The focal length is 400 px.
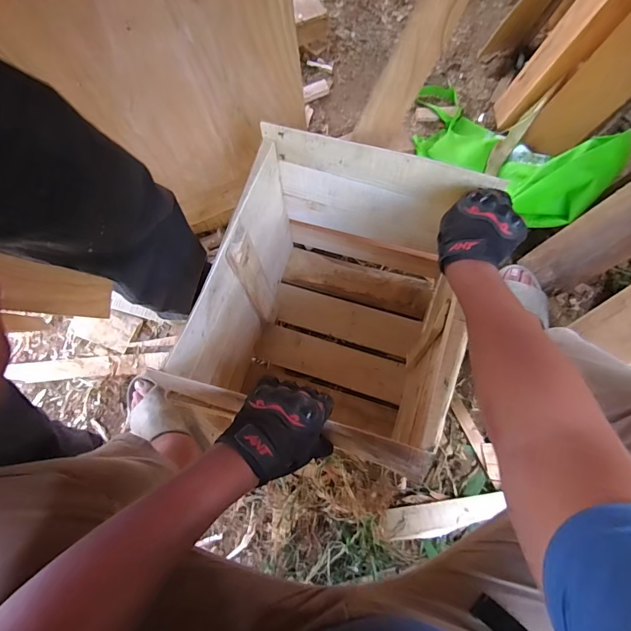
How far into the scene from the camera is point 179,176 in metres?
0.83

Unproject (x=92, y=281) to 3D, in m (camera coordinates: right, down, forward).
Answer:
(-0.314, -0.048, 0.561)

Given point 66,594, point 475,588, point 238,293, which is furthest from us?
point 238,293

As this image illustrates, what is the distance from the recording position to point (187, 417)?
823 mm

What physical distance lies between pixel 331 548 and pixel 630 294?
2.336 feet

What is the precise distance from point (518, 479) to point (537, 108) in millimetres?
962

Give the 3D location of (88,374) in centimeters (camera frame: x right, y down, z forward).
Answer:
(-53.3, 13.8, 93.5)

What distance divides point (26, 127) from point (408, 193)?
0.52 m

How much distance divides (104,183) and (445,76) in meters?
1.06

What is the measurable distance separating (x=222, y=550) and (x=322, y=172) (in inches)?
29.21

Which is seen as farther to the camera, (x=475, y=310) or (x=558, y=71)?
(x=558, y=71)

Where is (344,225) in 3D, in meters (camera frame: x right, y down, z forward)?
(0.061, -0.187, 0.827)

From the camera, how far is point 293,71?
0.72 meters

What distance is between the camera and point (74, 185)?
46.4cm

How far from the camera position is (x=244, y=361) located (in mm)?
840

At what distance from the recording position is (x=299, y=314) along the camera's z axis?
0.93 meters

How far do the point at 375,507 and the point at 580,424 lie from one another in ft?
1.60

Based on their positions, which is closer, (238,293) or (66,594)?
(66,594)

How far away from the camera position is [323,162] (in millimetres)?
662

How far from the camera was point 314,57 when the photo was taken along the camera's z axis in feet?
3.85

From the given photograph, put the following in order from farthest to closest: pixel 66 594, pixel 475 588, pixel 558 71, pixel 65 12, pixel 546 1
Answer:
pixel 546 1 → pixel 558 71 → pixel 65 12 → pixel 475 588 → pixel 66 594

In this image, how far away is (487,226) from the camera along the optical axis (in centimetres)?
49.5

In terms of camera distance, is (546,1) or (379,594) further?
(546,1)
